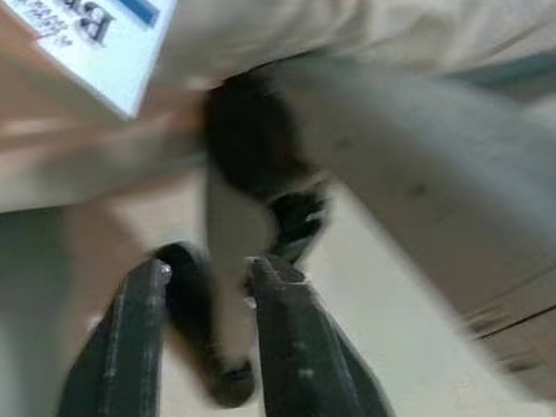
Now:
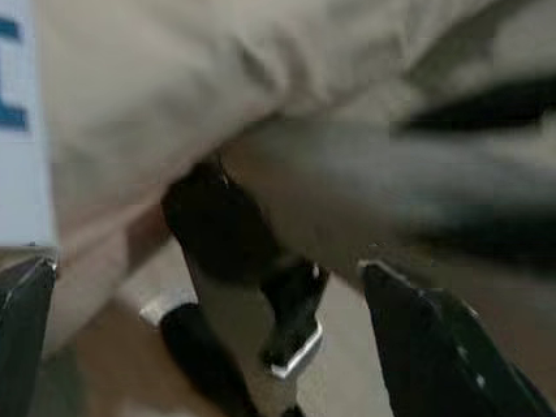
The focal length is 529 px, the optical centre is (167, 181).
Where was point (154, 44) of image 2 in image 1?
out of view
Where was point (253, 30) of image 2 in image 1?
out of view
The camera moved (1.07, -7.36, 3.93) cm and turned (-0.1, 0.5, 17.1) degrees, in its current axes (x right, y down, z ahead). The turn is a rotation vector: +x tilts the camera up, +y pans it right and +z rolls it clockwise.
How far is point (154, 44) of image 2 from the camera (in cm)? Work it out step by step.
In image 1: out of view, so can't triangulate
Depth by eye ≈ 18.9 cm
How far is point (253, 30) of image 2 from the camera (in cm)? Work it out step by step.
In image 1: out of view, so can't triangulate
Depth by eye ≈ 22.2 cm
